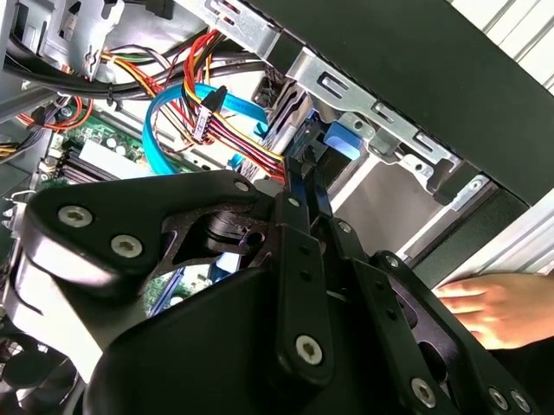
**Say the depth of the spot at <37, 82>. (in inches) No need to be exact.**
8 in

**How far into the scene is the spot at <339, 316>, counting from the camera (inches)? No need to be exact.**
3 in

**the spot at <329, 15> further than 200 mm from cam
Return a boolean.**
false

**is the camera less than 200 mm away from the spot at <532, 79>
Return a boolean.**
true

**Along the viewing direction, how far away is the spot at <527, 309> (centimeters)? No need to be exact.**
38 cm

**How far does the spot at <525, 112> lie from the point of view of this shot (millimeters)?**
129 mm

